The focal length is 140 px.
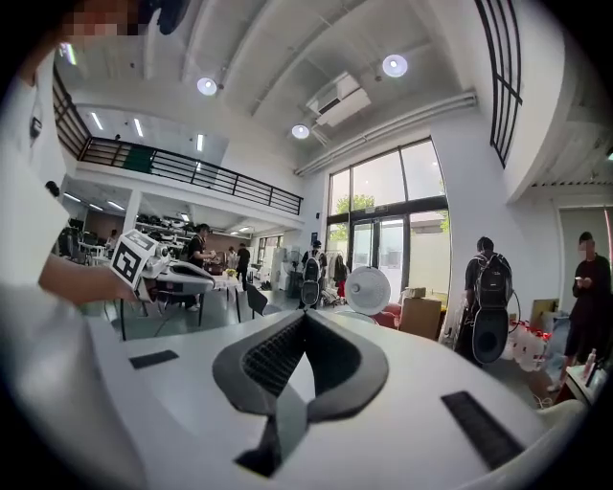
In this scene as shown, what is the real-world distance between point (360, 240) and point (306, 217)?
227.8 centimetres

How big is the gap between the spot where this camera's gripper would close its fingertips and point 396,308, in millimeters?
2530

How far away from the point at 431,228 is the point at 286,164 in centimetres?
526.8

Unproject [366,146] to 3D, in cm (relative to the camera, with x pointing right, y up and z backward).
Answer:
(174.2, 272.9, -368.5)

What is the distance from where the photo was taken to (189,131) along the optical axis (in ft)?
11.993

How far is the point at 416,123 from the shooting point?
2.504 m

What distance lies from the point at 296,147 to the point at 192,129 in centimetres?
413.2

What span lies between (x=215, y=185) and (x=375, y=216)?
15.201ft

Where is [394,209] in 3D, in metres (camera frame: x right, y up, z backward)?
(2.126, 0.737, -3.206)

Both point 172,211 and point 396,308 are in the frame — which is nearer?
point 396,308

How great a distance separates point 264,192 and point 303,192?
1642 mm

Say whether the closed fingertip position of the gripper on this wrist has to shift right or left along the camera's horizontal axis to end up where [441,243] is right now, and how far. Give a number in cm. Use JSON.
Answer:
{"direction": "right", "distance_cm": 273.1}

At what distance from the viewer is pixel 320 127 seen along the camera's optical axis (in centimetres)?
425.4

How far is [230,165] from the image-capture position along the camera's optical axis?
4.075 m

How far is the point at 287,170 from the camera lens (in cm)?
540.4

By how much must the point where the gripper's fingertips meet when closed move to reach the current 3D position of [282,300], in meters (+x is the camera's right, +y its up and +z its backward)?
(-0.689, -1.654, -3.672)

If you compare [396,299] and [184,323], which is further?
[396,299]

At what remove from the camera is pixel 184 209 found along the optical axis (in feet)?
14.049

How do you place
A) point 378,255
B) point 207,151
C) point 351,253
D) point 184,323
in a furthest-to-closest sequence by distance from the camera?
1. point 207,151
2. point 351,253
3. point 378,255
4. point 184,323

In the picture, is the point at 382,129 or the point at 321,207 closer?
the point at 382,129

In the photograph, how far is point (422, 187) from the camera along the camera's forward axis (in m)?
2.728

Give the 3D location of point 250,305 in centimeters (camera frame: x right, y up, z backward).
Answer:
(-79.4, -93.3, -184.4)

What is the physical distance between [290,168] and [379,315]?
565.8 centimetres

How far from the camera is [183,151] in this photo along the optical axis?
440.9cm

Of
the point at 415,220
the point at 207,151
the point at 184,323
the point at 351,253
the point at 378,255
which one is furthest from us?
the point at 207,151

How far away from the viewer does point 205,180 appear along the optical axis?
3.607 metres

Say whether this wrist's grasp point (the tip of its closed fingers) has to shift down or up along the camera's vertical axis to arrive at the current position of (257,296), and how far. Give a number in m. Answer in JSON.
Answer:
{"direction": "down", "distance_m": 0.685}
